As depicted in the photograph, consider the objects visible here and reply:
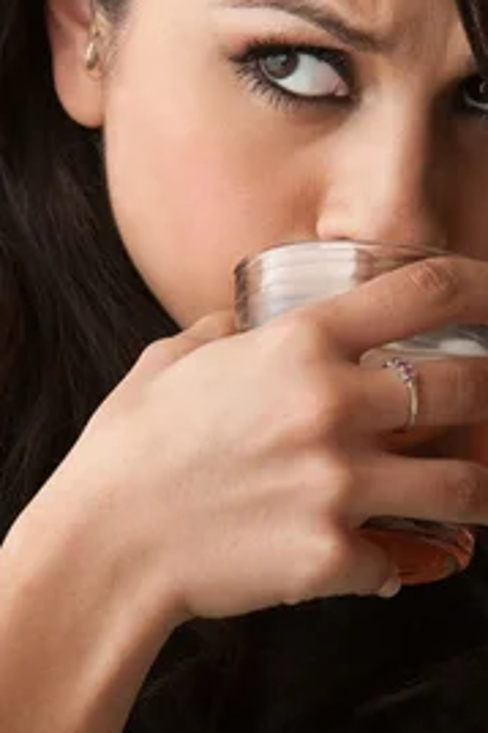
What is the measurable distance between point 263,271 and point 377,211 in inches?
4.7

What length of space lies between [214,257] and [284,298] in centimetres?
20

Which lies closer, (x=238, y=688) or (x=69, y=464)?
(x=69, y=464)

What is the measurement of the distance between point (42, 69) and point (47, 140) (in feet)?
0.13

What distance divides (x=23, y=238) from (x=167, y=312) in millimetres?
96

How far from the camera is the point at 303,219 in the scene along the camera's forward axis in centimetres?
121

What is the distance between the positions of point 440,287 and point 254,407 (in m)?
0.09

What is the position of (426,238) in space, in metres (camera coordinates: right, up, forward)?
(0.08, 0.06, 1.17)

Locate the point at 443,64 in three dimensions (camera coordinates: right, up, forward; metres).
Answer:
(0.09, 0.14, 1.19)

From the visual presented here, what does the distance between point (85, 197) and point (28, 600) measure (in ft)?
1.22

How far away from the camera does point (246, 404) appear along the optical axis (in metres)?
1.03

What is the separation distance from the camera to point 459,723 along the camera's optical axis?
4.76ft

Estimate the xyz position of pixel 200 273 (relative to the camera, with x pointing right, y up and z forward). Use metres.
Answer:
(-0.02, 0.05, 1.26)

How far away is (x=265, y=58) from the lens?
1.21 m

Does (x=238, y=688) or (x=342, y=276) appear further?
(x=238, y=688)

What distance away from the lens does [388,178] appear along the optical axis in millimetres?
1165

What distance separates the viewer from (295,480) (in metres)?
1.03

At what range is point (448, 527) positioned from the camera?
1061 millimetres

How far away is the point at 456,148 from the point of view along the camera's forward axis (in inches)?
47.9

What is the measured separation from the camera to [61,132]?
1407 millimetres
